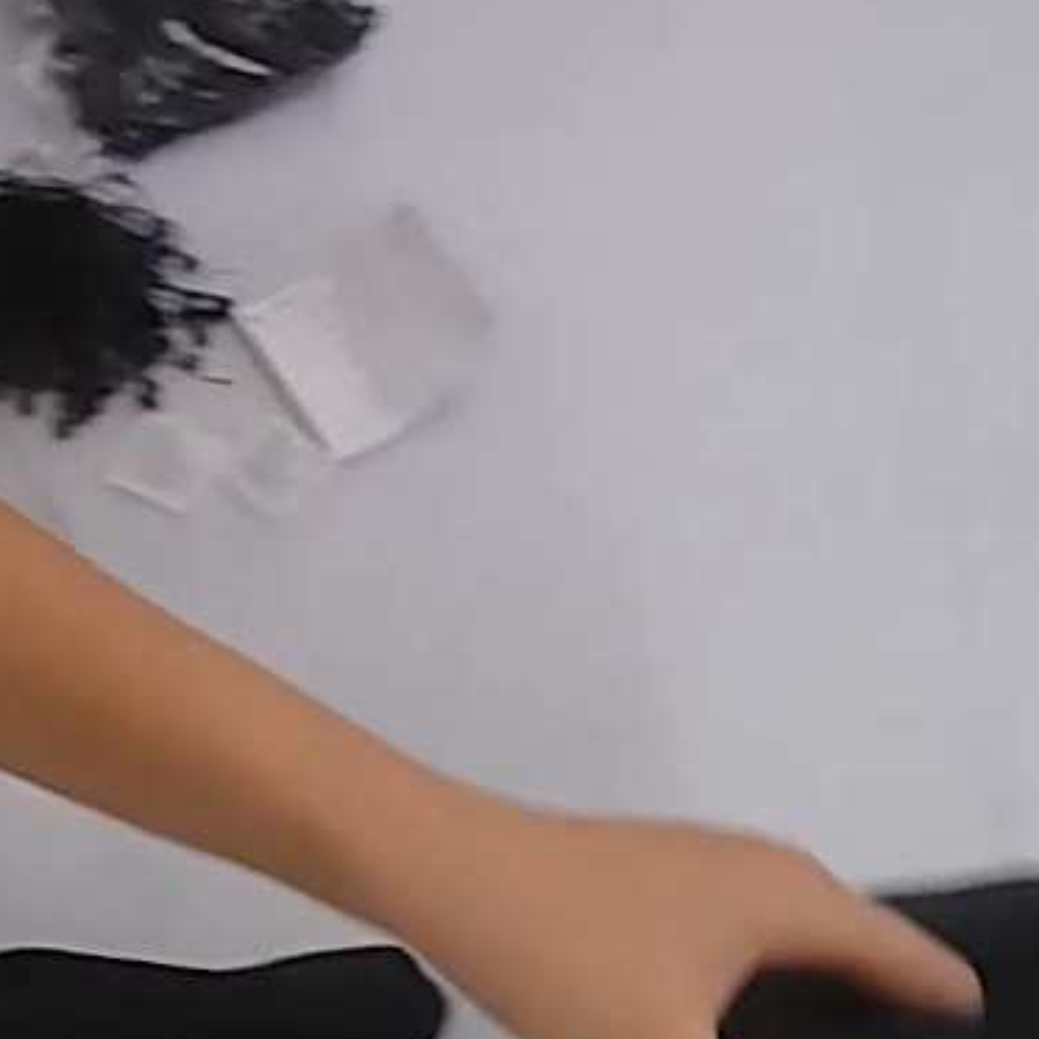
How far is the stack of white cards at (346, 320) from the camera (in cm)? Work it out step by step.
Endpoints: (278, 398), (469, 280)
Actual size ≈ 10.1 cm
Size in the image = sqrt((469 - 278)^2 + (398 - 280)^2) = 225 px
Focal length ≈ 1560 px
Depth = focal length * actual size / size in the image = 1560 * 10.1 / 225 = 70.0 cm
